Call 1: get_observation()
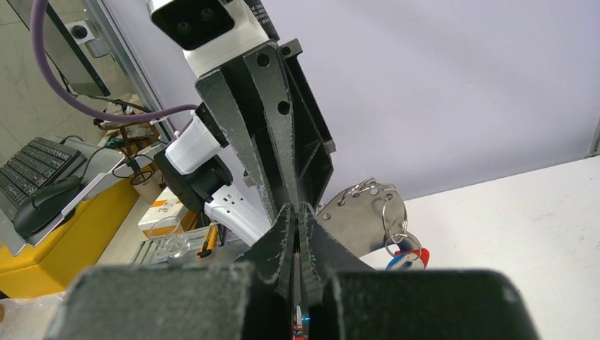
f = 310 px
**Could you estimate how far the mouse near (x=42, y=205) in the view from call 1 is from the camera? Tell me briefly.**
About 0.437 m.

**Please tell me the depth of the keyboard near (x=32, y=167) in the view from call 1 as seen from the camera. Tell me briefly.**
Close to 0.584 m.

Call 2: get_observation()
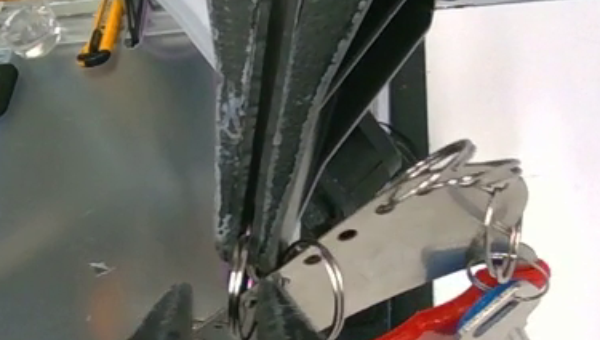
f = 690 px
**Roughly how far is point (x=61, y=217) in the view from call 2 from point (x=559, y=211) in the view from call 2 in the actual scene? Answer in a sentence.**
That's roughly 0.478 m.

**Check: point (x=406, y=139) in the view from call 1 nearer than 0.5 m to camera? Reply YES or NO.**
NO.

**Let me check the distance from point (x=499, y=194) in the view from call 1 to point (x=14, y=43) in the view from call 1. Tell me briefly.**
About 3.319 m apart.

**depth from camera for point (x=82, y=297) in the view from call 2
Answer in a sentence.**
Point (x=82, y=297) in the view from call 2 sits about 0.646 m away.

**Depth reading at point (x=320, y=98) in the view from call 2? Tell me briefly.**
About 0.140 m from the camera.

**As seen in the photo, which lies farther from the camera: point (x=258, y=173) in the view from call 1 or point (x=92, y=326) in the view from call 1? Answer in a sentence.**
The more distant is point (x=258, y=173) in the view from call 1.

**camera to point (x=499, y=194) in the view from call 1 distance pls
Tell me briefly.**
0.714 m, roughly.

